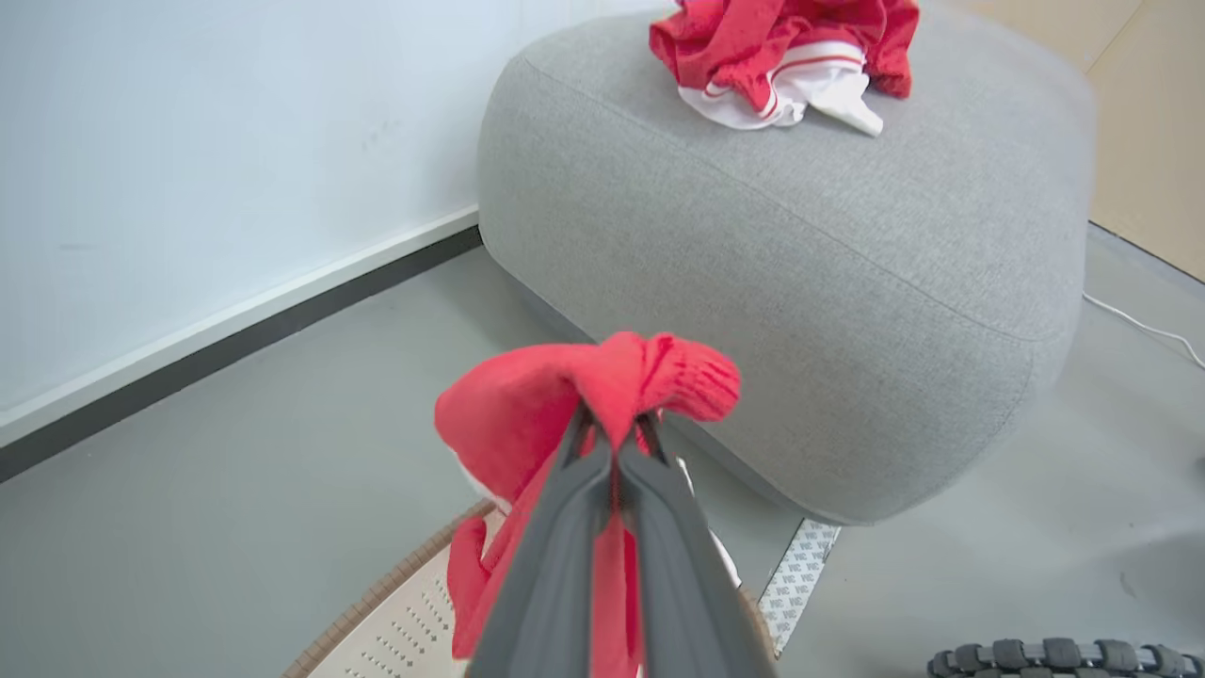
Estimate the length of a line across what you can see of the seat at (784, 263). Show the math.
Real size: about 54.0 cm
Edge pixels: (498, 263), (1084, 263)
Size in pixels = 1084 - 498 = 586 px
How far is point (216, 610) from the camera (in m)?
0.402
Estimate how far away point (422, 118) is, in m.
0.563
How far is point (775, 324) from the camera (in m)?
0.347
